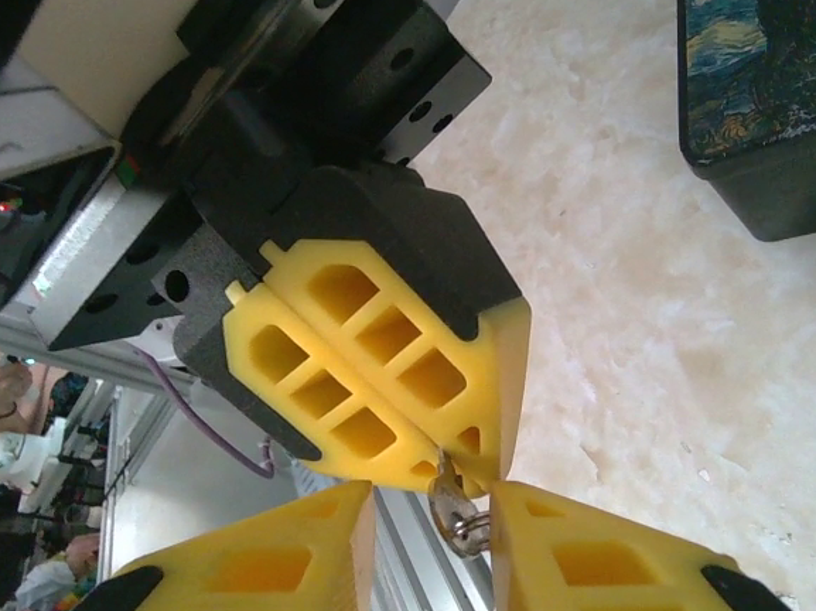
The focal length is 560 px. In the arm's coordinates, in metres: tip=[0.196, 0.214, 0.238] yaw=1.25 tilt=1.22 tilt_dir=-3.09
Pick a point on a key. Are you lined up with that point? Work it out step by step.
Key: at (454, 498)
Going straight down, the gripper lands at: (458, 515)
Offset right in the picture: about -0.001 m
Offset up in the picture: about 0.004 m
Picture right, in the arm's axes = (cos(yaw), sin(yaw)) = (cos(1.25), sin(1.25)) = (0.315, 0.949)
Picture up, in the arm's axes = (-sin(yaw), cos(yaw)) = (-0.949, 0.315)
Move = offset right * picture right + offset up * picture up = -0.001 * (0.315, 0.949) + 0.004 * (-0.949, 0.315) = (-0.004, 0.000) m
New position = tip + move = (0.196, 0.214) + (-0.004, 0.000) = (0.192, 0.214) m
Length of the move = sqrt((-0.004)^2 + 0.000^2) = 0.004 m
Lined up (within 0.02 m)? 0.004 < 0.02, so yes
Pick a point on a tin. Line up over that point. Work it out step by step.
Tin: at (784, 81)
Going straight down, the gripper lands at: (458, 515)
Offset right in the picture: about 0.077 m
Offset up in the picture: about 0.184 m
Picture right, in the arm's axes = (cos(yaw), sin(yaw)) = (cos(1.25), sin(1.25)) = (0.315, 0.949)
Picture up, in the arm's axes = (-sin(yaw), cos(yaw)) = (-0.949, 0.315)
Move = offset right * picture right + offset up * picture up = 0.077 * (0.315, 0.949) + 0.184 * (-0.949, 0.315) = (-0.150, 0.131) m
New position = tip + move = (0.196, 0.214) + (-0.150, 0.131) = (0.046, 0.345) m
Length of the move = sqrt((-0.150)^2 + 0.131^2) = 0.199 m
Lined up already (within 0.02 m)? 0.199 >= 0.02, so no
